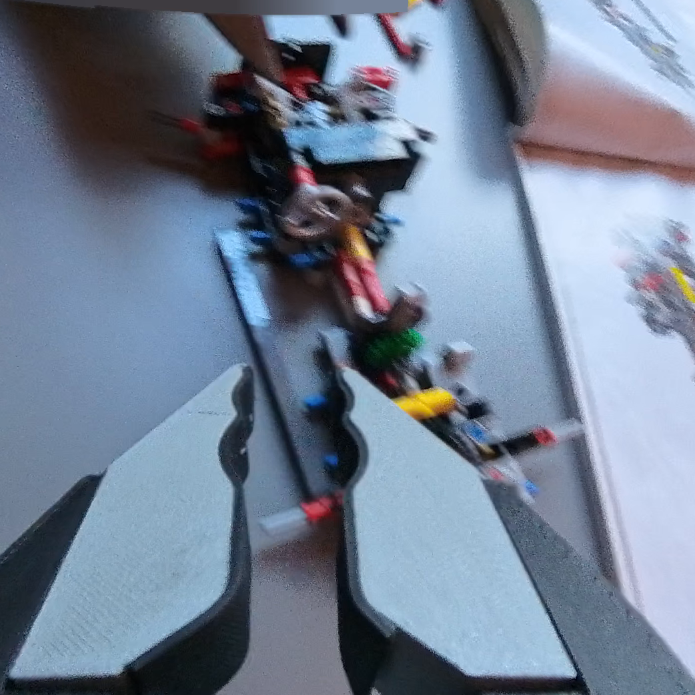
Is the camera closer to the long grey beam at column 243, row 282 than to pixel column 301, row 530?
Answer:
No
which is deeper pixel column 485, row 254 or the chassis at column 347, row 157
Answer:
Pixel column 485, row 254 is more distant.
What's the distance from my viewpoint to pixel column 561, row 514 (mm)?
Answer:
Pixel column 561, row 514 sits about 224 mm away.
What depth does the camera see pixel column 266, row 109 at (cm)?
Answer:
It's 23.0 cm away.
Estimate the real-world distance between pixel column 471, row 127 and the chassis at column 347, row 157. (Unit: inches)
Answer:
About 5.2 in apart.
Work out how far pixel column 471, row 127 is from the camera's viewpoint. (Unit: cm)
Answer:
Roughly 31.4 cm.
